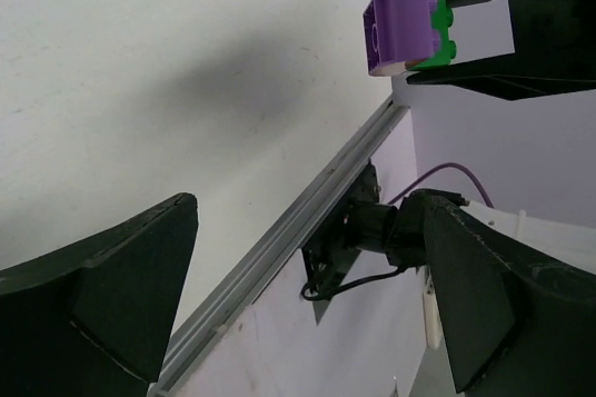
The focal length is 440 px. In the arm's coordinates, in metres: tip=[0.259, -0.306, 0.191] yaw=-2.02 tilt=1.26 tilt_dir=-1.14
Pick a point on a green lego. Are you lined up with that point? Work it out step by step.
Green lego: at (441, 18)
Going straight down, the gripper lands at: (20, 178)
Gap right in the picture ≈ 0.083 m
Gap up in the picture ≈ 0.078 m
Picture right, in the arm's axes = (cos(yaw), sin(yaw)) = (cos(-2.02), sin(-2.02)) = (-0.434, -0.901)
Picture up, in the arm's axes = (-sin(yaw), cos(yaw)) = (0.901, -0.434)
Move = gap right × picture right + gap up × picture up = 0.083 × (-0.434, -0.901) + 0.078 × (0.901, -0.434) = (0.034, -0.109) m
Goal = tip + move = (0.259, -0.306) + (0.034, -0.109) = (0.293, -0.415) m
Distance to move = √(0.034² + (-0.109)²) = 0.114 m
Lined up (within 0.02 m)? 0.114 ≥ 0.02, so no
